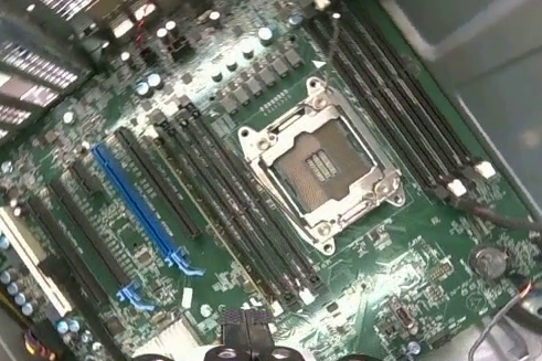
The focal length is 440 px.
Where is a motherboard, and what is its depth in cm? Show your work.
Location: (263, 152)
Opposite edges: (66, 342), (431, 78)
Apparent span = √((431 − 66)² + (342 − 78)²) = 450 px
Physical span ≈ 30.4 cm
Distance = focal length × physical span ÷ apparent span = 440 × 30.4 ÷ 450 = 29.7 cm
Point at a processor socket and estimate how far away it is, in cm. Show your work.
Location: (317, 158)
Opposite edges: (284, 114), (359, 217)
Apparent span = √((359 − 284)² + (217 − 114)²) = 127 px
Physical span ≈ 8.3 cm
Distance = focal length × physical span ÷ apparent span = 440 × 8.3 ÷ 127 = 28.8 cm
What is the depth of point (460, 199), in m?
0.261
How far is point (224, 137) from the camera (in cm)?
29.5
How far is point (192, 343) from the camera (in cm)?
29.2
